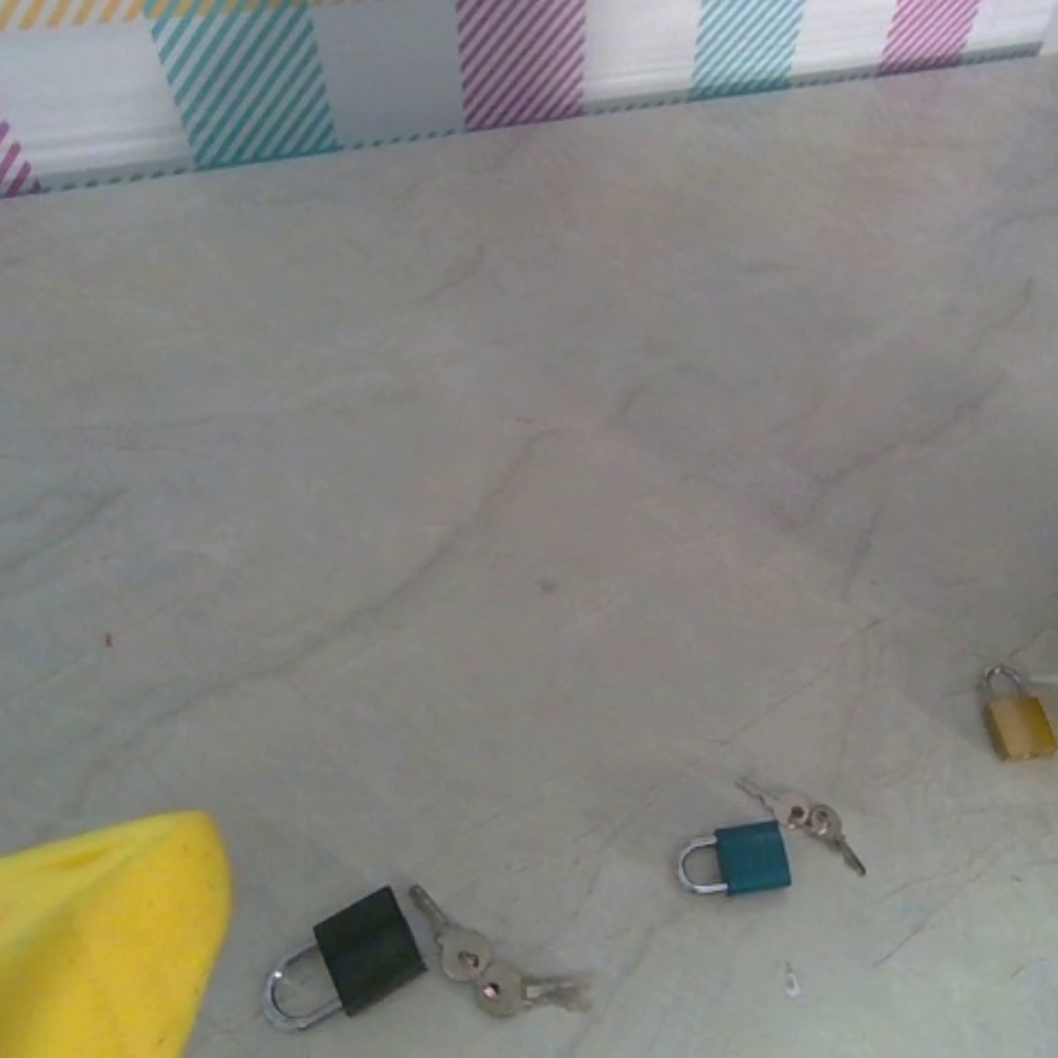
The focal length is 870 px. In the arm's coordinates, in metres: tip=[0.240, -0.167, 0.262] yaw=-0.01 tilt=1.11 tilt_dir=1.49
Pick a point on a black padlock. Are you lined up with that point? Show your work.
Black padlock: at (360, 955)
Spot straight below the gripper: below the image
Offset right in the image ≈ -0.069 m
Offset up in the image ≈ 0.033 m
Image right, in the arm's axes = (cos(yaw), sin(yaw)) = (cos(-0.01), sin(-0.01)) = (1.000, -0.010)
Image up, in the arm's axes = (-sin(yaw), cos(yaw)) = (0.010, 1.000)
Move = offset right * image right + offset up * image up = -0.069 * (1.000, -0.010) + 0.033 * (0.010, 1.000) = (-0.069, 0.034) m
Target = tip + move = (0.240, -0.167) + (-0.069, 0.034) = (0.171, -0.133) m
Distance to move = sqrt((-0.069)^2 + 0.034^2) = 0.077 m
Lined up (within 0.02 m)? 0.077 >= 0.02, so no
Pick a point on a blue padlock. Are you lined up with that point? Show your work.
Blue padlock: at (743, 858)
Spot straight below the gripper: below the image
Offset right in the image ≈ 0.063 m
Offset up in the image ≈ 0.070 m
Image right, in the arm's axes = (cos(yaw), sin(yaw)) = (cos(-0.01), sin(-0.01)) = (1.000, -0.010)
Image up, in the arm's axes = (-sin(yaw), cos(yaw)) = (0.010, 1.000)
Move = offset right * image right + offset up * image up = 0.063 * (1.000, -0.010) + 0.070 * (0.010, 1.000) = (0.064, 0.069) m
Target = tip + move = (0.240, -0.167) + (0.064, 0.069) = (0.304, -0.098) m
Distance to move = sqrt(0.064^2 + 0.069^2) = 0.094 m
Lined up (within 0.02 m)? 0.094 >= 0.02, so no
